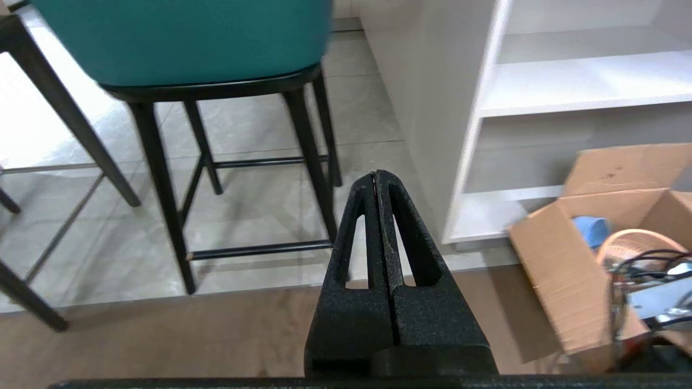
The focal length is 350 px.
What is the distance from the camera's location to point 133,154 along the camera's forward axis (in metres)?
1.337

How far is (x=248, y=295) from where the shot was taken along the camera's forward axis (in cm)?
87.1

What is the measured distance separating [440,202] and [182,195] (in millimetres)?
838

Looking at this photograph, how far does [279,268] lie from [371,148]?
58.6 centimetres

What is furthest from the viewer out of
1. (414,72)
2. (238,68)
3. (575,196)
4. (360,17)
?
(360,17)

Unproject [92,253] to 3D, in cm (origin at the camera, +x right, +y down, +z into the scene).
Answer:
(-73.1, 16.6, 98.6)

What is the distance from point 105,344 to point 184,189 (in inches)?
20.73

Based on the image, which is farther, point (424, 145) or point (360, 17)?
point (360, 17)

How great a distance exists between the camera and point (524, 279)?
868 mm

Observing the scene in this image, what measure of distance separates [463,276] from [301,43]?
675 mm

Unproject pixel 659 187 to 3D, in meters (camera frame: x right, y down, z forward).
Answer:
(0.685, -0.019, 0.751)

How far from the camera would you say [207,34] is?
450 millimetres

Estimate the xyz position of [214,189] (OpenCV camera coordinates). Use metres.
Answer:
(-0.431, -0.021, 1.128)

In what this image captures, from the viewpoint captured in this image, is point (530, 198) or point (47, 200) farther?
point (47, 200)

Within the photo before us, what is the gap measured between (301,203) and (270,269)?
254mm

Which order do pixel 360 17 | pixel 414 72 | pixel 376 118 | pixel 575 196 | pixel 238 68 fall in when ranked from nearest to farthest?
pixel 238 68
pixel 575 196
pixel 414 72
pixel 376 118
pixel 360 17

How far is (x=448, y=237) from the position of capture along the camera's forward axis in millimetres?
813

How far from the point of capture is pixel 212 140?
54.50 inches

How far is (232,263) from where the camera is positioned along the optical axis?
94.4cm

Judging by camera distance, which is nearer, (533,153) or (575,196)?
(575,196)

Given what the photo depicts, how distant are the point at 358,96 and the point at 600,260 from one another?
3.845ft

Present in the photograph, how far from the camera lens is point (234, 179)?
1.197 meters

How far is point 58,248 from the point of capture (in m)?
1.003
